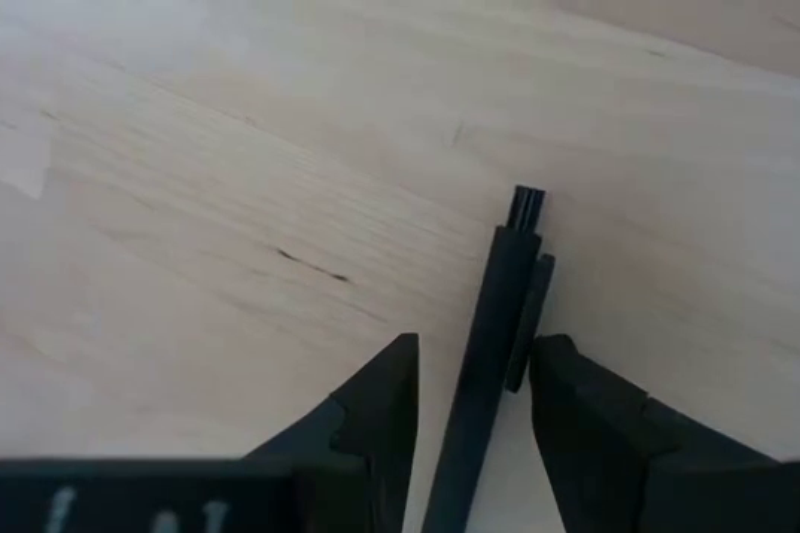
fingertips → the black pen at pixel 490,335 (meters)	0.008
